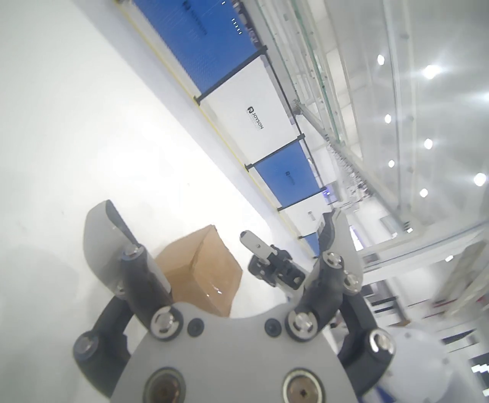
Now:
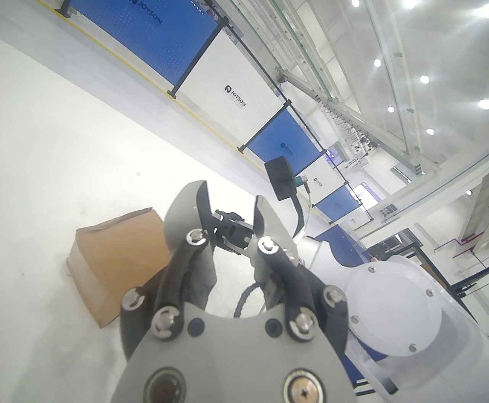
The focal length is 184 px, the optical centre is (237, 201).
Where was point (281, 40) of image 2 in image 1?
[305, 76]
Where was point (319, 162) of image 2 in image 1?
[317, 197]
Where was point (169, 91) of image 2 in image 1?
[195, 97]
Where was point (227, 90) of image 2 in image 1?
[249, 110]
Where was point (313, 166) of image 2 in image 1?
[310, 199]
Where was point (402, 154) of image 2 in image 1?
[394, 208]
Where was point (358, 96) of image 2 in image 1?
[364, 145]
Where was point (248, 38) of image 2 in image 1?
[276, 67]
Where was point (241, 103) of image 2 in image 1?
[259, 126]
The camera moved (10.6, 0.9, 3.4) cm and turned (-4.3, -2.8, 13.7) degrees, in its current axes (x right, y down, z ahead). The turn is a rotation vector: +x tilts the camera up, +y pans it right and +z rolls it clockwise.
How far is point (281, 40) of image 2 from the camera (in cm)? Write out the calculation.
Same point in image 1: (305, 76)
Lens distortion: too large to triangulate
Depth by eye ≈ 433.7 cm
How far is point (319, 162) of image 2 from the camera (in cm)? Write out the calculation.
Same point in image 1: (317, 197)
Lens distortion: small
Without the rotation = (317, 197) rotated by (4.3, 2.8, -13.7) degrees = (324, 162)
Shift in x = 324 − 319 = 5 px, too small to triangulate
Depth by eye ≈ 390.1 cm
